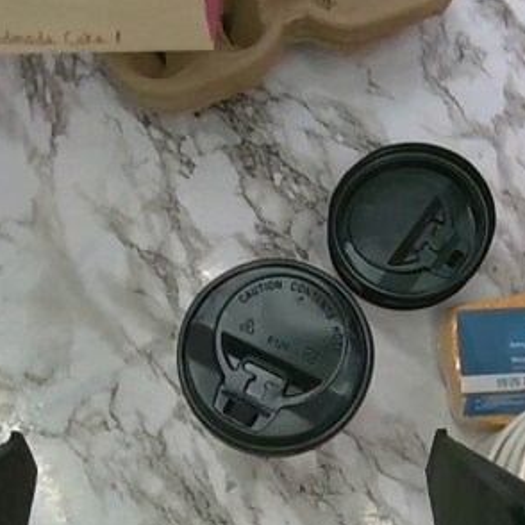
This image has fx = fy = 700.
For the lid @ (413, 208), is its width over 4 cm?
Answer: yes
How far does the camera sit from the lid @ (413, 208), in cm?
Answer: 40.5 cm
